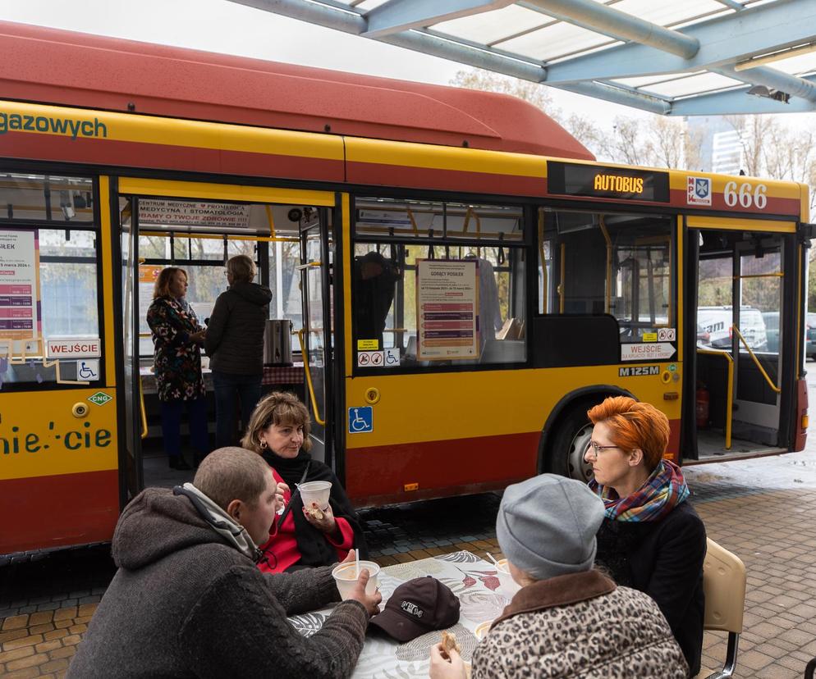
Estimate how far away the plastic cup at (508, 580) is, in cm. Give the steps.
Edge pixels: (497, 561), (514, 594)
Physical span ~ 11.3 cm
Span in the image = sqrt((514 - 497)**2 + (594 - 561)**2) = 37 px
Focal length ~ 730 px
Distance from the camera = focal length * physical span / span in the image = 730 * 11.3 / 37 = 222.9 cm
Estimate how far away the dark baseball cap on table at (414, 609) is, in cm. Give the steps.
Edge pixels: (368, 628), (458, 598)
Physical span ~ 29.5 cm
Span in the image = sqrt((458 - 368)**2 + (628 - 598)**2) = 95 px
Distance from the camera = focal length * physical span / span in the image = 730 * 29.5 / 95 = 226.7 cm
